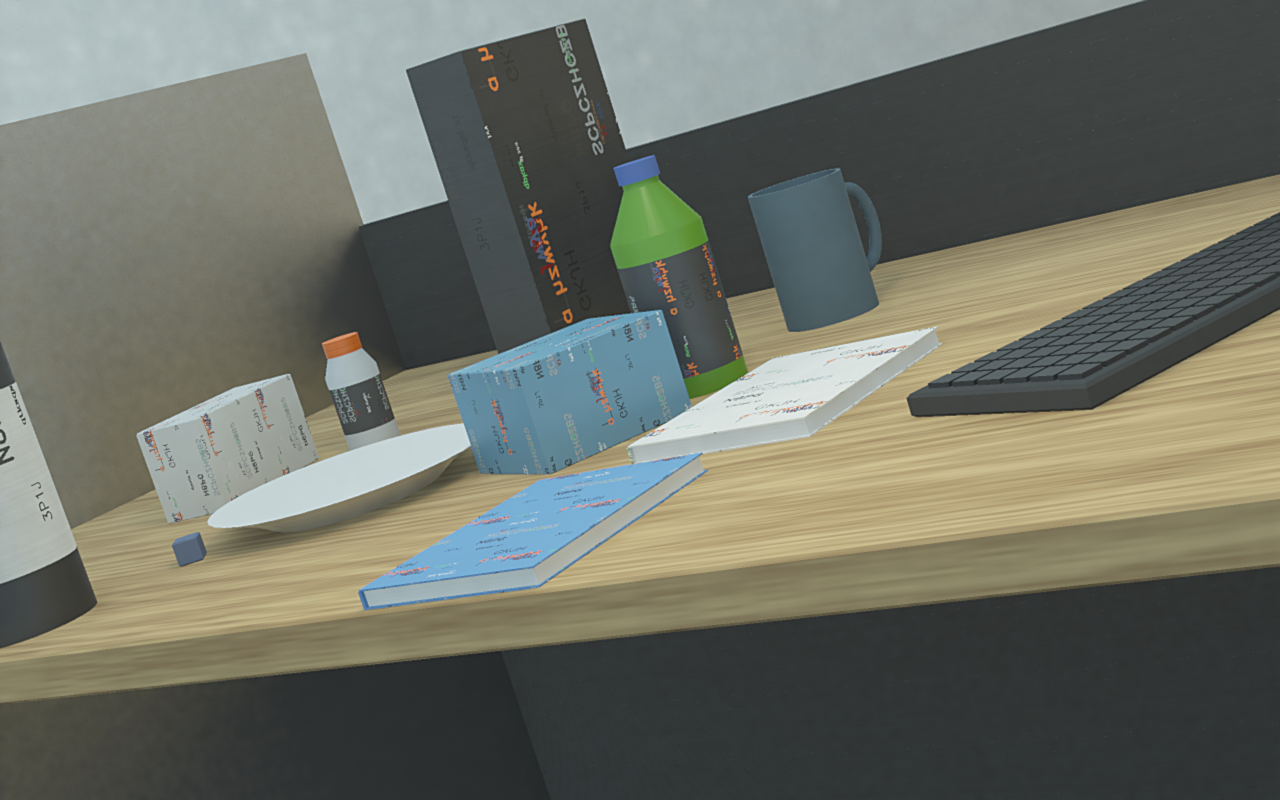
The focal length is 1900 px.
From where the picture was taken, the box near column 529, row 176 is about 1.49 m away.
The book near column 786, row 397 is at a depth of 1.15 m.
The straight-line distance between the bottle near column 358, row 393 and the box near column 529, row 176 is 0.23 m.
